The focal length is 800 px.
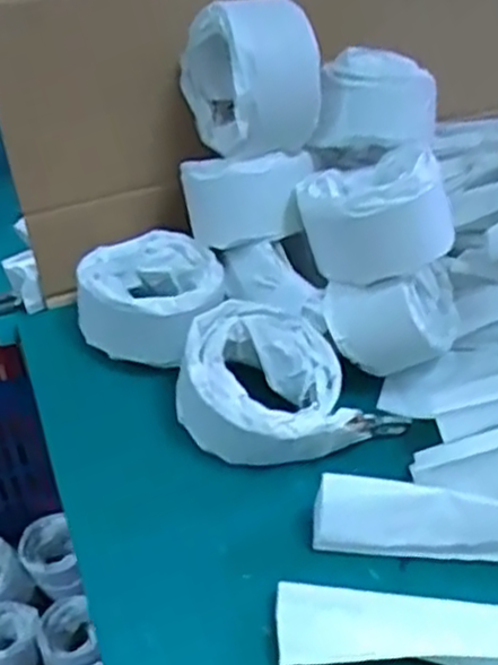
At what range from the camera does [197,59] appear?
516mm

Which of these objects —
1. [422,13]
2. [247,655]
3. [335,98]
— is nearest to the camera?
[247,655]

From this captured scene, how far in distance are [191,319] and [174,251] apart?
7.3 cm

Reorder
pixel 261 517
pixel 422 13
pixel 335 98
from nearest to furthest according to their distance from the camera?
pixel 261 517 → pixel 335 98 → pixel 422 13

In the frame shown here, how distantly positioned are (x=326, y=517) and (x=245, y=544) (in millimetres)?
52

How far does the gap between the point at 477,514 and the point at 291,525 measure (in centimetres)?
10.4

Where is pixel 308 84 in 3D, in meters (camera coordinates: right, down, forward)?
(0.036, -0.148, 0.484)

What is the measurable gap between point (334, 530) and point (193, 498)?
95 millimetres

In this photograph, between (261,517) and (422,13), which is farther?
(422,13)

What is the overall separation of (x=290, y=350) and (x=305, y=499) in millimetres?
91

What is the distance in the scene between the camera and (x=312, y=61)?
48.0 centimetres

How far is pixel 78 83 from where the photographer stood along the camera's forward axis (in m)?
0.551

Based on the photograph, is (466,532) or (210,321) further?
(210,321)

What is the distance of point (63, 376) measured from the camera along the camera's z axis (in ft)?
1.896

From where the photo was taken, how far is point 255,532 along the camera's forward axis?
1.489ft

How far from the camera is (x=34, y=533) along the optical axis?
1.110m

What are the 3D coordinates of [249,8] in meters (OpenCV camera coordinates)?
(0.000, -0.188, 0.473)

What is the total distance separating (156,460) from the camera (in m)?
0.510

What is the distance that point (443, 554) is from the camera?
43.9 cm

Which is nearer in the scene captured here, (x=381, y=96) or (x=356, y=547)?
(x=356, y=547)

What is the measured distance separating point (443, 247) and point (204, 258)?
0.156m

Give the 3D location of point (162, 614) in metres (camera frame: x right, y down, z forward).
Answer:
(-0.050, 0.163, 0.457)

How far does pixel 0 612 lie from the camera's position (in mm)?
1065
